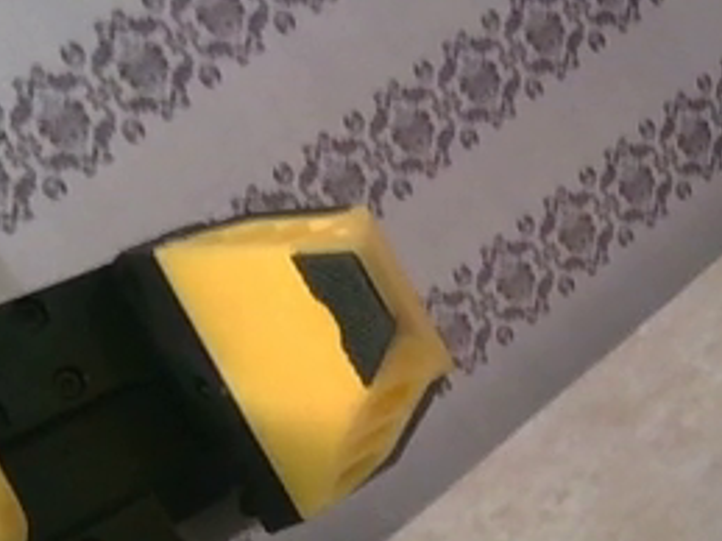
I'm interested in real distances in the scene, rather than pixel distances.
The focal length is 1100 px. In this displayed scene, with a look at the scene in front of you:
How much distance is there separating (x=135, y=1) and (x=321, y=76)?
0.407 ft

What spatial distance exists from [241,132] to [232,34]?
0.202 ft

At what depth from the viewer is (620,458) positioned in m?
0.644

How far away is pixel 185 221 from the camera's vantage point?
0.735 metres

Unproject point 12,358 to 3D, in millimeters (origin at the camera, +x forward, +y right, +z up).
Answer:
(209, -63, -16)

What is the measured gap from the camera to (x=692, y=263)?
81.6 cm

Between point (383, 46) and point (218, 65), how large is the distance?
0.110 meters

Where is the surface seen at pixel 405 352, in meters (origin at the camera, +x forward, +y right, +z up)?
(0.172, 0.007, -0.013)

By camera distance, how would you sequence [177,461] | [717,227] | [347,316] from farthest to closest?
1. [717,227]
2. [177,461]
3. [347,316]

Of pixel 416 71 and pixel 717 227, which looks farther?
pixel 717 227

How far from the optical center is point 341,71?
0.750m

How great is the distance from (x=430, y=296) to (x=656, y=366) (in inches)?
6.70

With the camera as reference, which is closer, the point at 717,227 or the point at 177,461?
the point at 177,461

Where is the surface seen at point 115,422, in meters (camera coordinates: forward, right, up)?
(0.217, -0.046, -0.029)

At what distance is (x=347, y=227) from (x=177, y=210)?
1.846ft

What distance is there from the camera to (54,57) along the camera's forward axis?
2.315 feet

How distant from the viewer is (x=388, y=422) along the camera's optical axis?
0.623 ft

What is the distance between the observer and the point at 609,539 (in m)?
0.583

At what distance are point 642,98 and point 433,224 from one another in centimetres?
18.6

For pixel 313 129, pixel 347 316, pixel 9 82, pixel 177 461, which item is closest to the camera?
pixel 347 316

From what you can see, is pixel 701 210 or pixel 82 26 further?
pixel 701 210

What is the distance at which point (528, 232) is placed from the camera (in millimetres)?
797

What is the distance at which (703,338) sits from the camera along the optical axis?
0.699 meters
